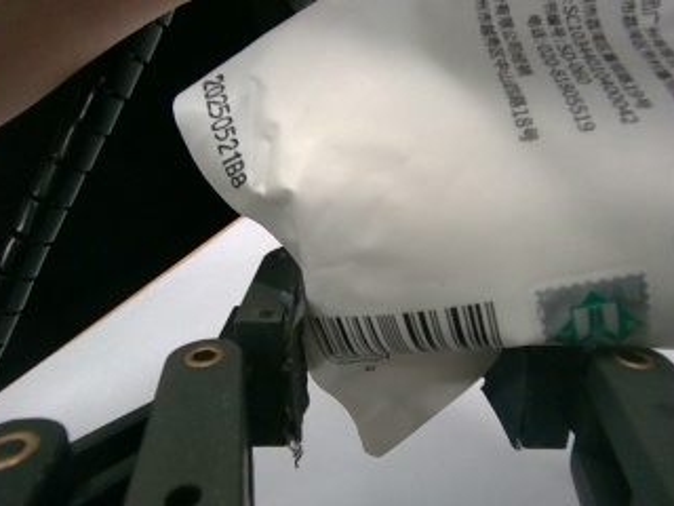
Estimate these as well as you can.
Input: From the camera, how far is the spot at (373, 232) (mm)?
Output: 72 millimetres
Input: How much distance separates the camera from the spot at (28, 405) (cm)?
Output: 32.6 centimetres
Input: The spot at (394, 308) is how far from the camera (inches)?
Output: 3.0 inches
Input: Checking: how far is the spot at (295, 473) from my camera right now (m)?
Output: 0.204 metres
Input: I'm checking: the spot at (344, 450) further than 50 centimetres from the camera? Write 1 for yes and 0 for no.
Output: 0
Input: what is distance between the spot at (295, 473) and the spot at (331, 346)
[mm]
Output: 146 millimetres
